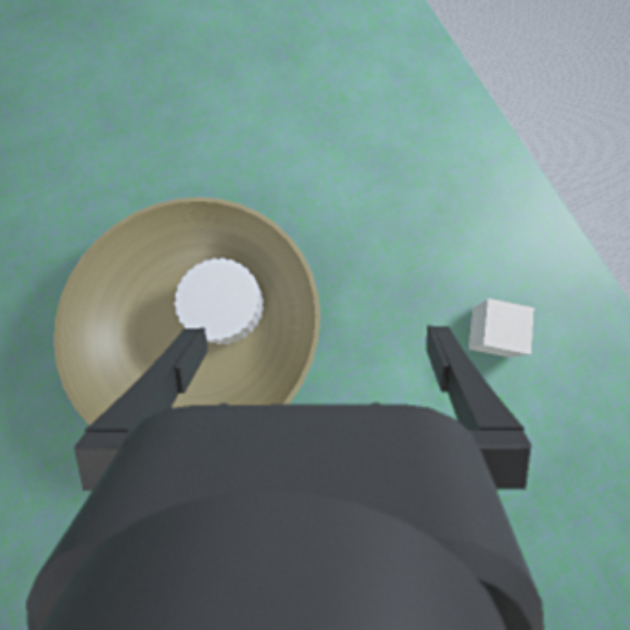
From this vantage point, how far off is the block at pixel <500, 328>? Tell me briefly.
Answer:
The camera is separated from the block at pixel <500, 328> by 310mm.
Find the distance between the bowl at pixel <141, 319> and the camera. Tell me briefly.
Answer:
The estimated depth of the bowl at pixel <141, 319> from the camera is 336mm.
Please tell me the depth of the cap at pixel <220, 301> as seen from the camera. Tell me briefly.
Answer:
Measured from the camera, the cap at pixel <220, 301> is 307mm away.
Say how far the bowl at pixel <141, 319> is from the point at <312, 391>. Tell me briefly.
Answer:
The 3D distance between the bowl at pixel <141, 319> and the point at <312, 391> comes to 129mm.
What's the z-distance of the point at <559, 323> from the camera? Tell me briefly.
Answer:
The point at <559, 323> appears at a camera distance of 343mm.
If you stretched a string from the block at pixel <500, 328> straight to the point at <158, 43>, how long would it be? Tell me briefly.
Answer:
The 3D distance between the block at pixel <500, 328> and the point at <158, 43> comes to 360mm.
